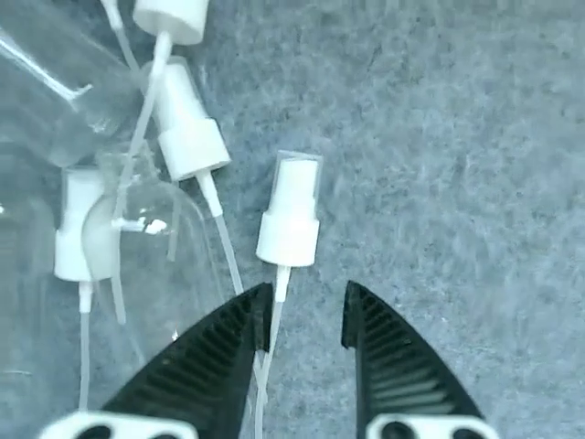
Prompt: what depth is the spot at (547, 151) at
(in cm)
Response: I'd estimate 16.3cm.

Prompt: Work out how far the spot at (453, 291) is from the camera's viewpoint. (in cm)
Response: About 17.3cm.

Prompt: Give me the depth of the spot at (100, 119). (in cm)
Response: It's 16.0cm away.

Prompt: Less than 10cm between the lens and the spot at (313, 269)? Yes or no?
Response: no

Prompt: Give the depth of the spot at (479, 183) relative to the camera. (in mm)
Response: That's 165mm.

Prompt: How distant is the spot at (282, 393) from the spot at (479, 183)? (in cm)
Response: It's about 12.3cm.

